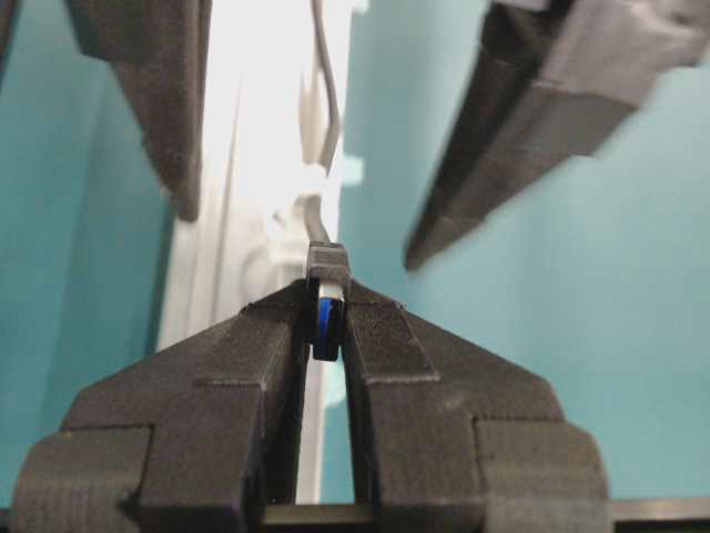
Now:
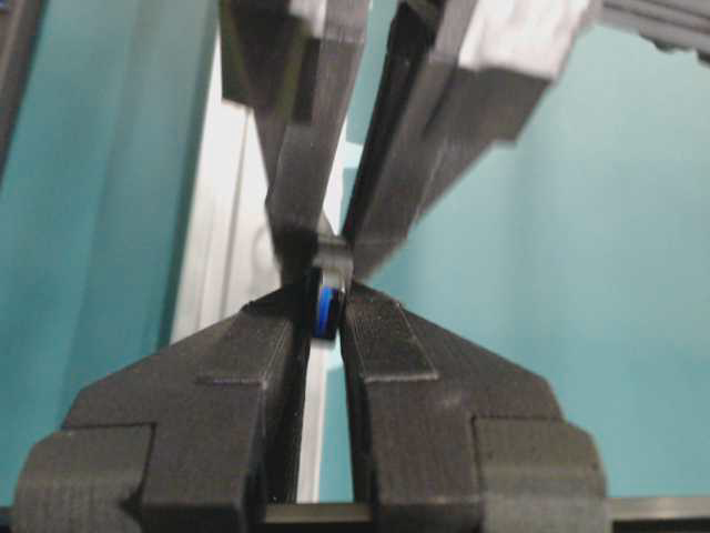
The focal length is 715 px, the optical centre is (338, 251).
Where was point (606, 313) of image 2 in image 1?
[622, 340]
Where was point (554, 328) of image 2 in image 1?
[565, 358]
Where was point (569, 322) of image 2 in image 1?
[582, 351]
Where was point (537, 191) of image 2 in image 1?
[545, 206]
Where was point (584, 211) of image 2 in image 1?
[596, 227]
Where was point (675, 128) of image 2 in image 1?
[694, 134]
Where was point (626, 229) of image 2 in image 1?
[642, 246]
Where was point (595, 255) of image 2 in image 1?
[609, 276]
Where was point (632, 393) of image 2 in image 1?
[652, 429]
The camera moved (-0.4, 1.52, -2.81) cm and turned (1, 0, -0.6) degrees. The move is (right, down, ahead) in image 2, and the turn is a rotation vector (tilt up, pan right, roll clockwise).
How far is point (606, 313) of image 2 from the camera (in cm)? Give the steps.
Same point in image 1: (622, 340)
Lens distortion: small
With the camera's turn undone = (622, 340) rotated by (-1, 0, 0.6) degrees = (622, 356)
Disparity in y = 356 - 313 = 43 px
Pixels from centre = 356 - 251 = 105 px
Depth = (focal length * move down - pixels from centre * move ahead) / disparity = (715 * 1.52 - 105 * (-2.81)) / 43 = (1086.8 - (-295.05)) / 43 = 1381.85 / 43 = 32.1 cm
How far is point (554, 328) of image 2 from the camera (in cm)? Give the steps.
Same point in image 1: (565, 358)
Lens distortion: small
With the camera's turn undone = (565, 358) rotated by (-1, 0, 0.6) degrees = (564, 373)
Disparity in y = 373 - 328 = 45 px
Pixels from centre = 373 - 251 = 122 px
Depth = (focal length * move down - pixels from centre * move ahead) / disparity = (715 * 1.52 - 122 * (-2.81)) / 45 = (1086.8 - (-342.82)) / 45 = 1429.62 / 45 = 31.8 cm
